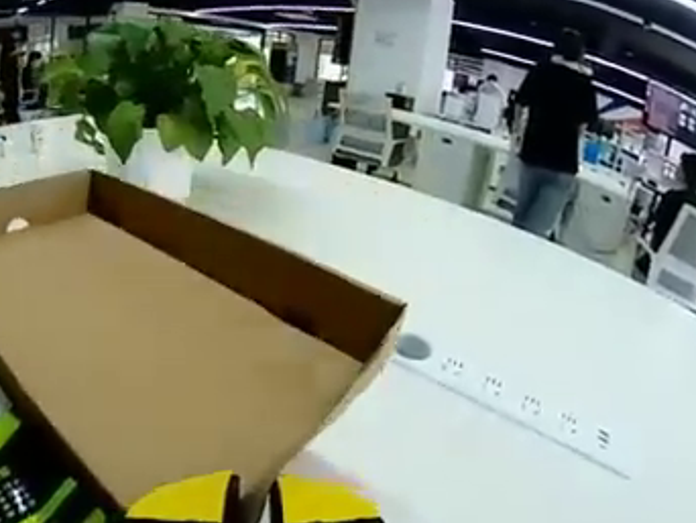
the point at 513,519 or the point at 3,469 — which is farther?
the point at 513,519

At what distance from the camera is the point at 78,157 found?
0.833 m

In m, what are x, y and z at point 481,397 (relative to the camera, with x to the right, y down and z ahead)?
(0.120, 0.114, 0.349)

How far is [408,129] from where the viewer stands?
3327 mm

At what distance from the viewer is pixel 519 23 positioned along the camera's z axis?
5291mm

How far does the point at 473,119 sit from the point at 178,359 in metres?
5.454

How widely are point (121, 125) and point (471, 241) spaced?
0.570m

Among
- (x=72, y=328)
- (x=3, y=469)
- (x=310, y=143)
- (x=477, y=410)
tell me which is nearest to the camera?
(x=3, y=469)

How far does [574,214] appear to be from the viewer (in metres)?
2.591

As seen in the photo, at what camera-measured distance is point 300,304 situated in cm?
22.7

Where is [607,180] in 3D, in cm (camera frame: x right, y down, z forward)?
(191.8, -59.8, 267.3)

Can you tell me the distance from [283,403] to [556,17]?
20.817 ft

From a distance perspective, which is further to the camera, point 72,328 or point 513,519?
point 513,519

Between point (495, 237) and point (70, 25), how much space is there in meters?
6.983

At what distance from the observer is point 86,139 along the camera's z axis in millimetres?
506

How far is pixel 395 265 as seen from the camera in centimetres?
56.3

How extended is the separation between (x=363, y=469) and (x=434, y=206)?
2.280 feet

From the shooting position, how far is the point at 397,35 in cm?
495.8

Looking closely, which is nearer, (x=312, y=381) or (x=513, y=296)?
(x=312, y=381)

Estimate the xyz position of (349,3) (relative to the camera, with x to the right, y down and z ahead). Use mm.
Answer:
(199, -3592, 5237)

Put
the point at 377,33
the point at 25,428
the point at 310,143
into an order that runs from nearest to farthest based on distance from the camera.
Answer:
the point at 25,428
the point at 310,143
the point at 377,33

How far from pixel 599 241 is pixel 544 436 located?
107.77 inches

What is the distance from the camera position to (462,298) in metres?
0.515
